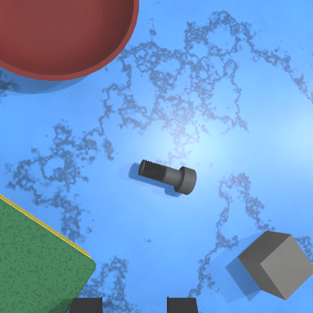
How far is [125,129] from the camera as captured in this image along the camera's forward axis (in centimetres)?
22.6

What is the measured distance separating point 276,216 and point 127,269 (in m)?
0.101

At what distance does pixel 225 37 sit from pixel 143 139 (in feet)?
0.288

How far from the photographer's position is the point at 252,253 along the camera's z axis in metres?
0.230

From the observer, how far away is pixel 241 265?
0.781 feet

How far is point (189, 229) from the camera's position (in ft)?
0.759

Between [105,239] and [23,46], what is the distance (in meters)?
0.116

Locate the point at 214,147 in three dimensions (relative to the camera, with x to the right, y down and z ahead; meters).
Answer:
(0.036, -0.006, 0.241)

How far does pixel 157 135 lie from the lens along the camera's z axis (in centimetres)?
23.2

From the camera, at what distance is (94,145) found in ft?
0.723

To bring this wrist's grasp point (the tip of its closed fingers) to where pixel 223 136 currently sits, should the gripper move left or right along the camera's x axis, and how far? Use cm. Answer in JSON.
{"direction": "right", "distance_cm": 5.2}

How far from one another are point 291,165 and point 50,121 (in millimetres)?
156

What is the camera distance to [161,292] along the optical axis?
0.730ft

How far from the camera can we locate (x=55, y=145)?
21.4 cm

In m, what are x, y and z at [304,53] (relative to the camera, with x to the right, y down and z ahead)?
(0.101, -0.071, 0.267)

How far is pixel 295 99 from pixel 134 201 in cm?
12.9

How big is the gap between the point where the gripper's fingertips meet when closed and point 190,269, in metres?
0.068

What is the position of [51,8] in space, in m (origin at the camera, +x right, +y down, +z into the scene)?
(-0.060, -0.084, 0.217)

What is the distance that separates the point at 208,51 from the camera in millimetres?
247

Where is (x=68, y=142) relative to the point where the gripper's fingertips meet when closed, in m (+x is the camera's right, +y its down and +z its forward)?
(-0.040, -0.075, 0.049)

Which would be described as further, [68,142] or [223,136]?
[223,136]

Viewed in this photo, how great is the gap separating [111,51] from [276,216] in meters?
0.144
